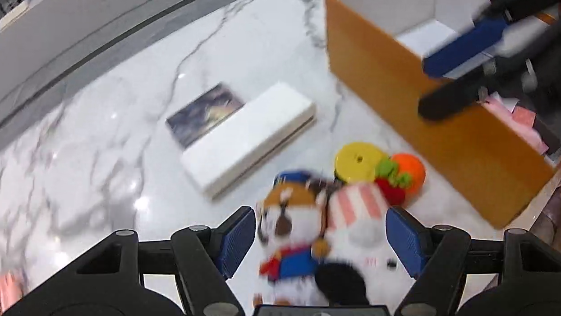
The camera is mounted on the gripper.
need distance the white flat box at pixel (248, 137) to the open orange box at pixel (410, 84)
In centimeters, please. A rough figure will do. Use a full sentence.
The distance of the white flat box at pixel (248, 137) from the open orange box at pixel (410, 84) is about 17 centimeters.

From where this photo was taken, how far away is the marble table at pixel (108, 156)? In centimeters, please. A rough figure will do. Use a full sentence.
From where the picture was taken, the marble table at pixel (108, 156) is about 38 centimeters away.

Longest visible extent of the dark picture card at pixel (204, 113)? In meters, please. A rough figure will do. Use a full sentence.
At full length, the dark picture card at pixel (204, 113) measures close to 0.09 meters.

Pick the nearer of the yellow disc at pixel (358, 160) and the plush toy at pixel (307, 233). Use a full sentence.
In this photo, of the yellow disc at pixel (358, 160) and the plush toy at pixel (307, 233), the one closer to the camera is the plush toy.

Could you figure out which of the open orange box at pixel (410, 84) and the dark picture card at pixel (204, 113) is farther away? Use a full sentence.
Depth comparison of the open orange box at pixel (410, 84) and the dark picture card at pixel (204, 113): the farther is the dark picture card.

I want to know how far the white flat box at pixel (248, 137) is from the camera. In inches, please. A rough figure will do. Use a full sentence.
The camera is separated from the white flat box at pixel (248, 137) by 14 inches.

